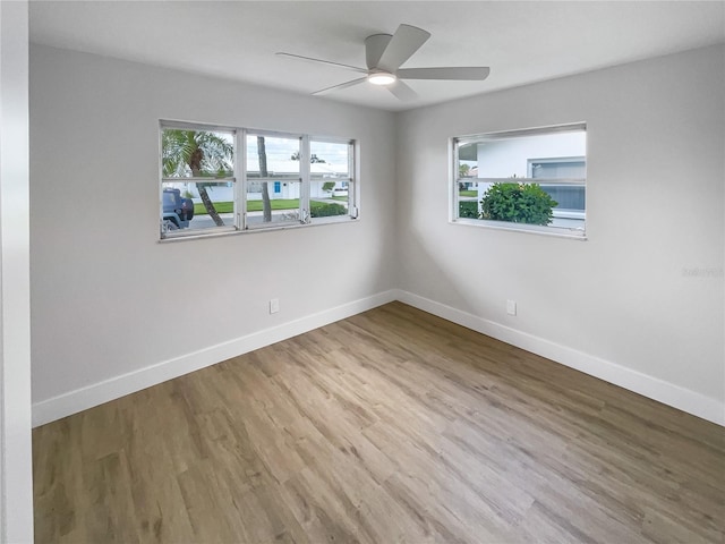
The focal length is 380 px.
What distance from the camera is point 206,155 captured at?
3307 mm

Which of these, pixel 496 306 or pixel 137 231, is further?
pixel 496 306

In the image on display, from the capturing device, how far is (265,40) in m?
2.36

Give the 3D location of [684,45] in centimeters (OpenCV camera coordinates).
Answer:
(204, -143, 243)

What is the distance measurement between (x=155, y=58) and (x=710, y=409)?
14.8 feet

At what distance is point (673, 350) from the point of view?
9.04 feet

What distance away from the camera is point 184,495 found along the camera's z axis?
2.01 meters

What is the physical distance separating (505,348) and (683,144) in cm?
212

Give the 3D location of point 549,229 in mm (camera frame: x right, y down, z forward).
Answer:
(1694, -384, 3465)

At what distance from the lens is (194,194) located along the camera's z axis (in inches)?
129

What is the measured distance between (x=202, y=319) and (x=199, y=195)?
1.07 m

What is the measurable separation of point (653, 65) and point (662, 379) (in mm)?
2238

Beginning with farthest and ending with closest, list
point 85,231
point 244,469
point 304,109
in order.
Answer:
1. point 304,109
2. point 85,231
3. point 244,469

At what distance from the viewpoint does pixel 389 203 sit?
15.8 ft

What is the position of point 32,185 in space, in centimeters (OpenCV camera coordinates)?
(-208, -55, 242)

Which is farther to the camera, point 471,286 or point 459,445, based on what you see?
point 471,286

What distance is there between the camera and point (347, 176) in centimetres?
445

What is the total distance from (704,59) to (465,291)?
2.60 metres

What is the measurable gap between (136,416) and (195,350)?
73 centimetres

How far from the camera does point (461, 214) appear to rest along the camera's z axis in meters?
4.30

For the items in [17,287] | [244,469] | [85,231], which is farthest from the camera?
[85,231]

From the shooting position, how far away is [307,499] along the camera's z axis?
199cm

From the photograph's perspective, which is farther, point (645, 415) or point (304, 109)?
point (304, 109)
